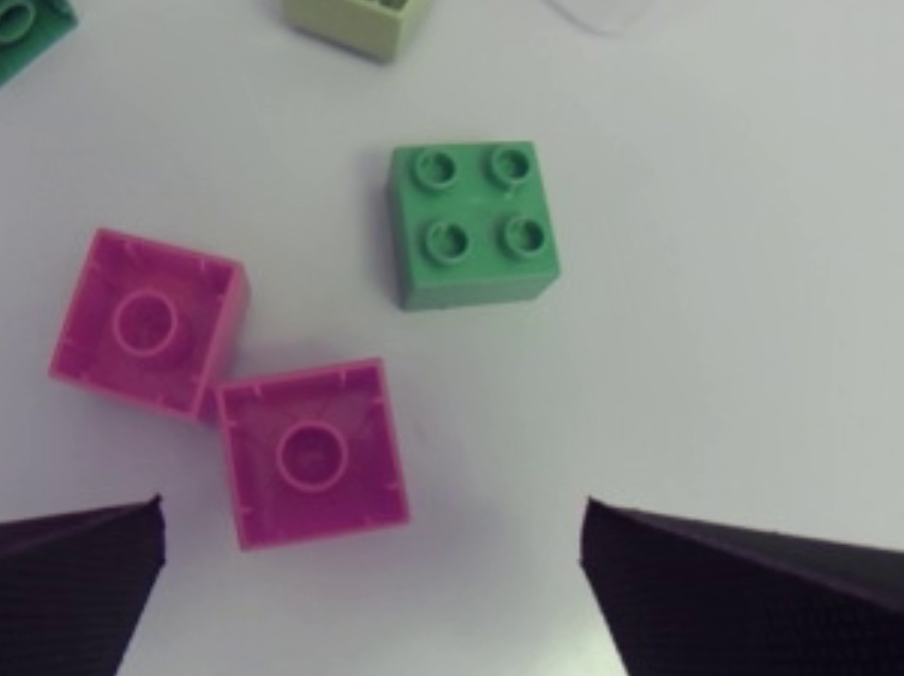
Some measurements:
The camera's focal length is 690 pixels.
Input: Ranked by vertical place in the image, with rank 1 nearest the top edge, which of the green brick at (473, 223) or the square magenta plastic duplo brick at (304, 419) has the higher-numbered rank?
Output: the square magenta plastic duplo brick
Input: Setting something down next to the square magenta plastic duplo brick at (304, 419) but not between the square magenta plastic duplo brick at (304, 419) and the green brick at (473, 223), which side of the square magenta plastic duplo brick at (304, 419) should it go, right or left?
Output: left
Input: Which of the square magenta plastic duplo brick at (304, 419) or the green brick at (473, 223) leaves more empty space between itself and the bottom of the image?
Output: the green brick
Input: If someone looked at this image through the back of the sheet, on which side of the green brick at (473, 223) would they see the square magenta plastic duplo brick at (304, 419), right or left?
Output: right
